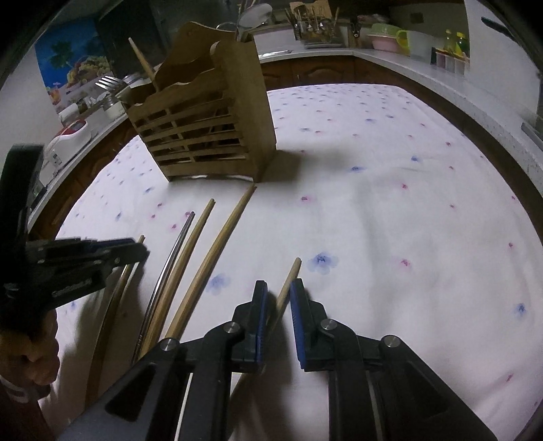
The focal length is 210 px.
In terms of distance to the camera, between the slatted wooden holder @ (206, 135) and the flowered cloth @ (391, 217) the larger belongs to the slatted wooden holder.
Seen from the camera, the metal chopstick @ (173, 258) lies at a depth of 16.0 cm.
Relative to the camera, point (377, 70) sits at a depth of 54.1 cm.
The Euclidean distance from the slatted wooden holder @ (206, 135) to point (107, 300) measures 18.5 cm.
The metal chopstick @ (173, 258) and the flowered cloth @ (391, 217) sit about 17.7 cm from each other.
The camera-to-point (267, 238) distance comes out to 15.3 cm.
